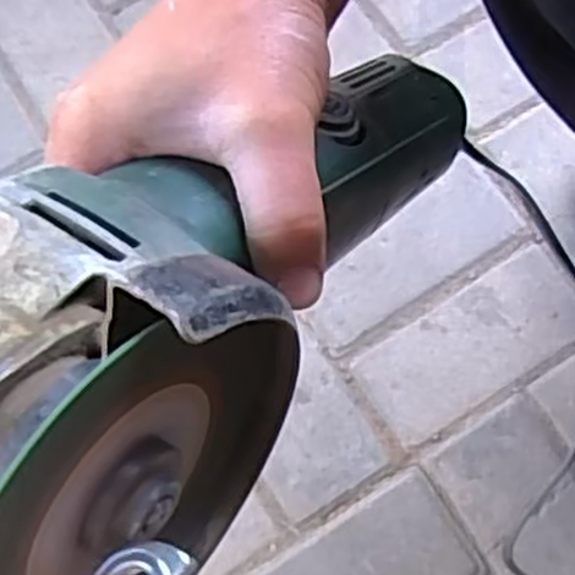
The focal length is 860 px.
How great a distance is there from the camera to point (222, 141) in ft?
0.841

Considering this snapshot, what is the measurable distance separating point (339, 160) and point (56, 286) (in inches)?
4.76

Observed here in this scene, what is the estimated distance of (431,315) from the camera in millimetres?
684

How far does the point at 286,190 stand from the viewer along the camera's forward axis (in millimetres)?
247

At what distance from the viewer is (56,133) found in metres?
0.273

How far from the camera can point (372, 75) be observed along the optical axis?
0.354m

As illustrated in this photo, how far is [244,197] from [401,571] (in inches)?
17.33

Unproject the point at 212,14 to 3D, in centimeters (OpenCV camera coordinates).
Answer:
(-2.1, -8.0, 26.7)

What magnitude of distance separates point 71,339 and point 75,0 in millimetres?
707

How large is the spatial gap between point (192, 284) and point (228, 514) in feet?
0.330

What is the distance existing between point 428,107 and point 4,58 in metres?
0.580

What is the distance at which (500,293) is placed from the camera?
0.681 metres

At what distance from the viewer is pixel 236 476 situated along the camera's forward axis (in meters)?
0.258

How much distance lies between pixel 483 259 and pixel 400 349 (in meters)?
0.102

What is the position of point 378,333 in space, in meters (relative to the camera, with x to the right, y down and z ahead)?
(0.074, 0.037, 0.687)

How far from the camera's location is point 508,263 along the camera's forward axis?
687 millimetres

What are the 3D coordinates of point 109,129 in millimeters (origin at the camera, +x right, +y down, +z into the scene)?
(-50, -45, 265)

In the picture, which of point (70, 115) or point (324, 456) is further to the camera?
point (324, 456)

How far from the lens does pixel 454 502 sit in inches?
24.52
